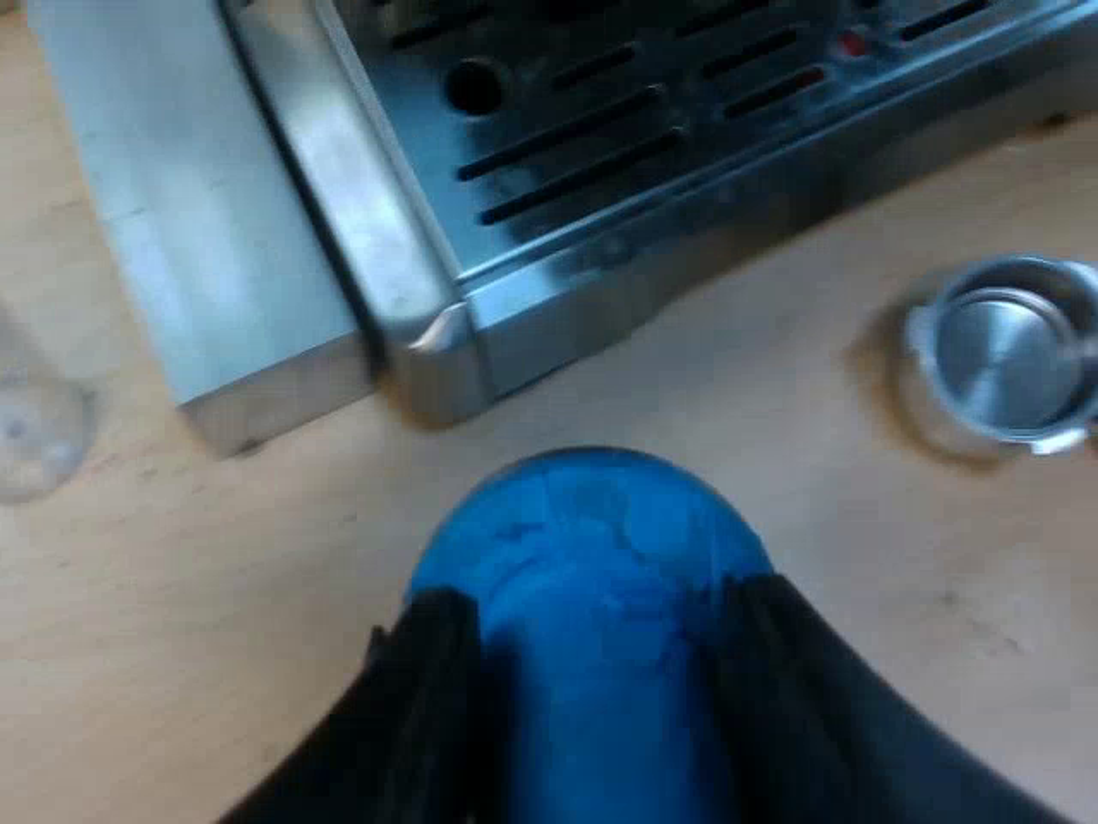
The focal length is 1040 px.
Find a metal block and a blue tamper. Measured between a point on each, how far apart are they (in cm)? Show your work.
Metal block: pixel (208, 225), depth: about 29.6 cm
Blue tamper: pixel (592, 526), depth: about 12.1 cm
Gap in the image plane: about 12.5 cm
Depth gap = 29.6 - 12.1 = 17.5 cm
Total distance = sqrt(gap in the image plane^2 + depth gap^2) = sqrt(12.5^2 + 17.5^2) = 21.5 cm
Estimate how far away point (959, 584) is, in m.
0.33
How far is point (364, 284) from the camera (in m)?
0.29
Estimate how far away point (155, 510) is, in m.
0.32
